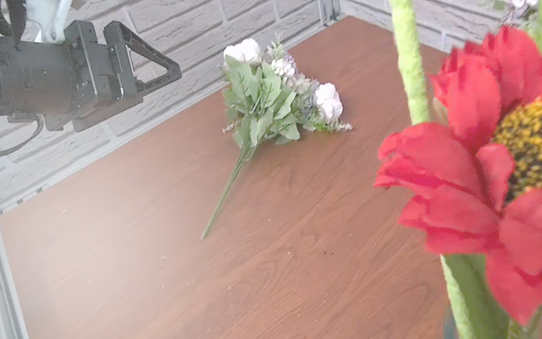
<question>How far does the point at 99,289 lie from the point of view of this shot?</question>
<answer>That's 48.9 centimeters.</answer>
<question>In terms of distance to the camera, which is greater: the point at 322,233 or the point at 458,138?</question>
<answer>The point at 322,233, it's more distant.</answer>
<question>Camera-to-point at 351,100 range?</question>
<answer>Somewhere near 62.7 centimeters.</answer>
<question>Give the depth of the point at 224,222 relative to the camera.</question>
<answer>Maybe 51.2 centimeters.</answer>
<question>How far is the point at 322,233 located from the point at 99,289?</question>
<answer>About 26.5 centimeters apart.</answer>
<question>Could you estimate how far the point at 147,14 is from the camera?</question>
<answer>69.6 centimeters, roughly.</answer>
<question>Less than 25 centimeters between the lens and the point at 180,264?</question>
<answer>No</answer>
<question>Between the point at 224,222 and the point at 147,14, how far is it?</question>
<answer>Straight line: 38.0 centimeters.</answer>
